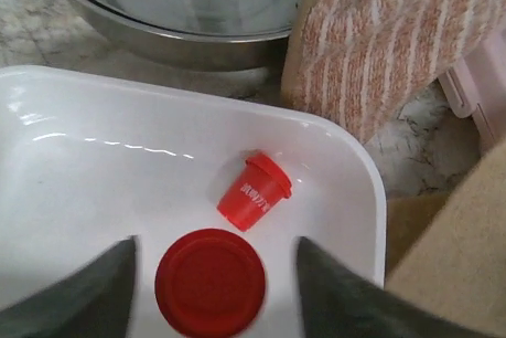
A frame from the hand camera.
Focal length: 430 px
Which way should the sponge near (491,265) be pushed to move it toward the middle of the photo, left or right? -> Left
Would a rule saying the gripper must be to the right of the sponge, in the camera's view, be satisfied? -> No
